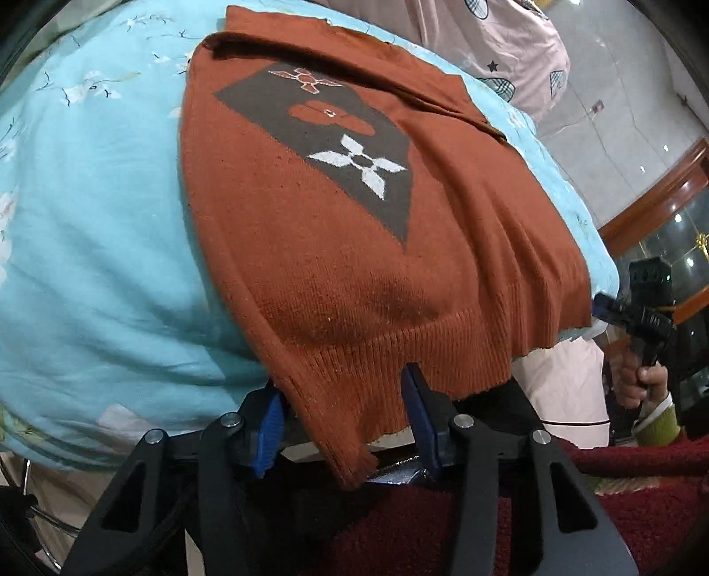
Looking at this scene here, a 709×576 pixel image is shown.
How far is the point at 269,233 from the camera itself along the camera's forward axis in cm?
11.2

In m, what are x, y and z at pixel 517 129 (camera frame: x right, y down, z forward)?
(0.447, -0.446, 0.524)

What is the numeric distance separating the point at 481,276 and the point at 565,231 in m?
0.241

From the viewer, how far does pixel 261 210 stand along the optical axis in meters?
0.114

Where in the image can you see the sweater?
[354,247]

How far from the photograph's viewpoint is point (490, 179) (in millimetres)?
229

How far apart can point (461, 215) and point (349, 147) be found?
9.4 cm

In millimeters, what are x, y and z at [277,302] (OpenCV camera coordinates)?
(-29, 2, 106)

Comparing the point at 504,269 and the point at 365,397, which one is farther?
the point at 504,269

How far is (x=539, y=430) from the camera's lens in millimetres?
62

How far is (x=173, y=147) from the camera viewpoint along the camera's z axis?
105 millimetres

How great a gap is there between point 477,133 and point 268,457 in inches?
17.02

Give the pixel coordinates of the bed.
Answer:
(89,247)

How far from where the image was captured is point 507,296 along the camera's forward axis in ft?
0.562

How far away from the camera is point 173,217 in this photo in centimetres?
9.4

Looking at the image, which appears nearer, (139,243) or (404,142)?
(139,243)

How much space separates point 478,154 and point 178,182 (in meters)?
0.303

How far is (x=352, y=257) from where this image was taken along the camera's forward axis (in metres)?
0.128

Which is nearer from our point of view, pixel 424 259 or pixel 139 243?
pixel 139 243
